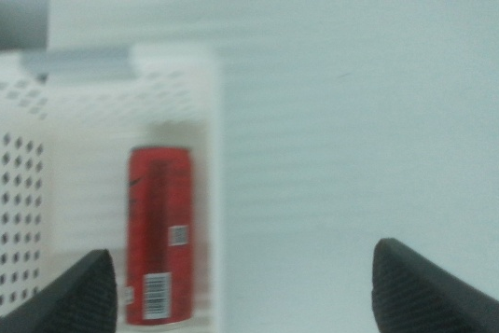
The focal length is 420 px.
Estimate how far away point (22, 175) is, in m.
0.35
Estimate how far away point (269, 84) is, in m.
0.43
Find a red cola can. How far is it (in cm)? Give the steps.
Pixel: (161, 246)
Endpoints: (128, 235), (191, 236)
Size in pixels = √((191 - 128)² + (236 - 235)²) = 63 px
Actual size ≈ 4.8 cm
Distance = focal length × actual size / size in pixels = 420 × 4.8 / 63 = 32.0 cm
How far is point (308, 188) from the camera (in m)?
0.41
